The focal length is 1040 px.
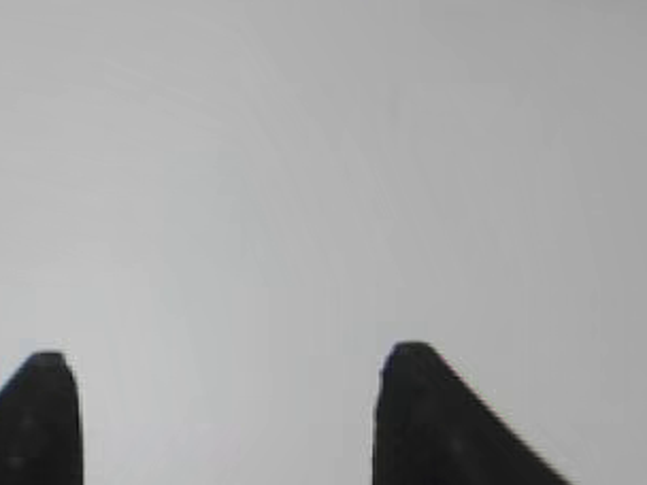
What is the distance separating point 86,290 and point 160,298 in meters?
0.027

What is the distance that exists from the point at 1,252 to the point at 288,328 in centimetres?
10.9

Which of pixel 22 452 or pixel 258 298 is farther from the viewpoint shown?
pixel 258 298

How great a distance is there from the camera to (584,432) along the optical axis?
35.3 cm

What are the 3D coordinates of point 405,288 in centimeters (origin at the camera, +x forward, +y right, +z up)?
(37.8, 2.9, -1.6)

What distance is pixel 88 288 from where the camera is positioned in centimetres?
36.8

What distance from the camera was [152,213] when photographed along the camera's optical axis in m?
0.387

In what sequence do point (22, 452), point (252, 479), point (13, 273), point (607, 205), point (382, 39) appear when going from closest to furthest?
point (22, 452) → point (252, 479) → point (13, 273) → point (607, 205) → point (382, 39)

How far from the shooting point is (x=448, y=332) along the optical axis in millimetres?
369

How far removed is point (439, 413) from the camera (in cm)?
10.2

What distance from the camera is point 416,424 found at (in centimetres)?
10.2

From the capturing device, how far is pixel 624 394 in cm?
36.2

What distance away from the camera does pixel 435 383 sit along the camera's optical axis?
0.355 feet

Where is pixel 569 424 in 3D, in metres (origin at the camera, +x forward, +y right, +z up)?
(0.354, 0.080, -0.060)

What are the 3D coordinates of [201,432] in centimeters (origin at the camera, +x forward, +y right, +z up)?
(34.2, -4.0, -6.2)

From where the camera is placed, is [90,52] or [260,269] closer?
[260,269]

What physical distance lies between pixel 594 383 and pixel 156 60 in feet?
0.701

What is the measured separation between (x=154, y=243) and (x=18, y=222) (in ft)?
0.169

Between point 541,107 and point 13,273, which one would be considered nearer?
point 13,273

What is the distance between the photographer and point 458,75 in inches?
17.22

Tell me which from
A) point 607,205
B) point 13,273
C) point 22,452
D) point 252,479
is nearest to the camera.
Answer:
point 22,452

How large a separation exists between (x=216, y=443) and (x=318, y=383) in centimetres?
4.0

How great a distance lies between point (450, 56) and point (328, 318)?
0.139 meters
